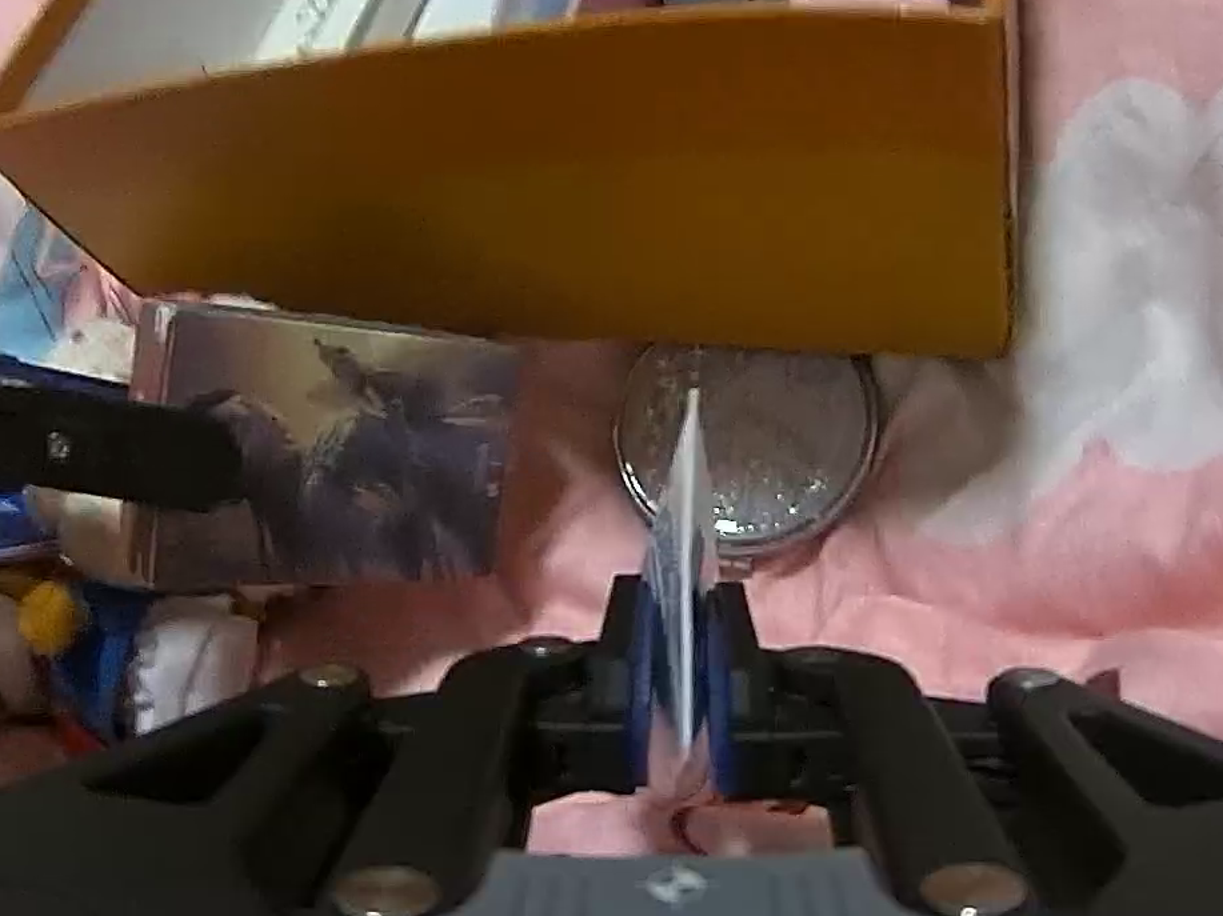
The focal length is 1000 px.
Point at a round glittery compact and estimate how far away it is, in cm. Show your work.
Location: (791, 424)
Opposite edges: (617, 444), (870, 463)
Size in pixels = √((870 - 617)² + (463 - 444)²) = 254 px
Physical size ≈ 7.0 cm
Depth = focal length · physical size / size in pixels = 1000 · 7.0 / 254 = 27.6 cm
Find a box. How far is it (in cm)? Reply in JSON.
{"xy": [783, 178], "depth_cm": 20.3}
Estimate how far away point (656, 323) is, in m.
0.27
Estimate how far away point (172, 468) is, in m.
0.17
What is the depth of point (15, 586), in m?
0.20
